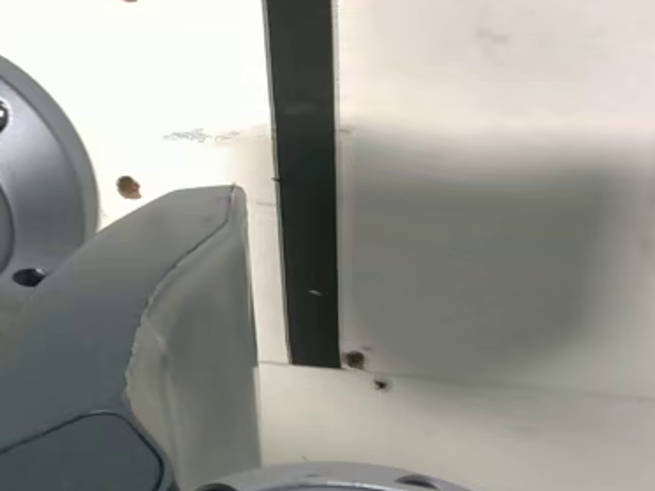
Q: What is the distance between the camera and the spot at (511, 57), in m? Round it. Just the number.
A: 0.20
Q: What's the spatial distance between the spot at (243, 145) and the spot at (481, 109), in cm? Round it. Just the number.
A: 7
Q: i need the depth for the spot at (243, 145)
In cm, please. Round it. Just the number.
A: 22
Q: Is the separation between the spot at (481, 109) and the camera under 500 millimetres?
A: Yes
